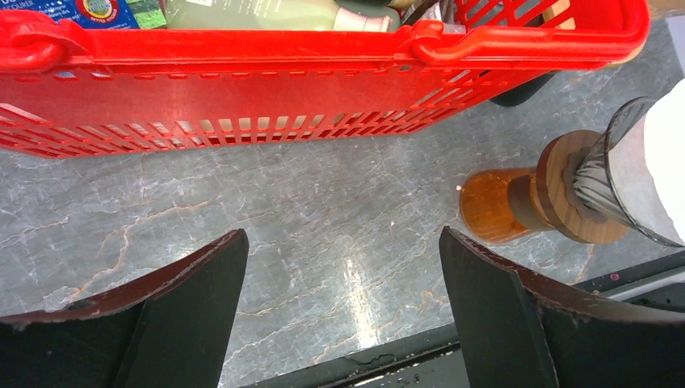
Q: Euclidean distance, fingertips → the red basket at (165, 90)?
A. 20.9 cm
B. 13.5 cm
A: B
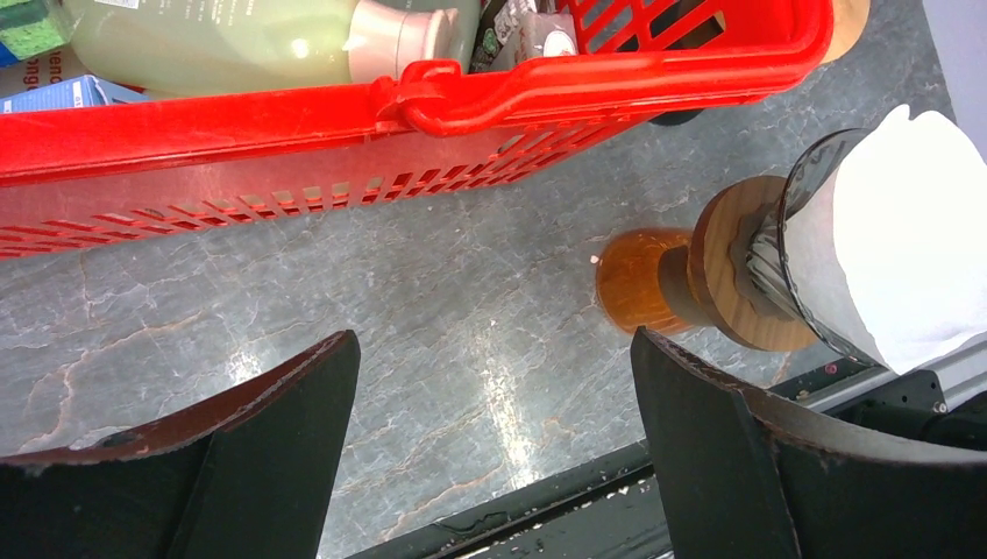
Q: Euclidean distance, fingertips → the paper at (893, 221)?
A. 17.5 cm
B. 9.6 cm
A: A
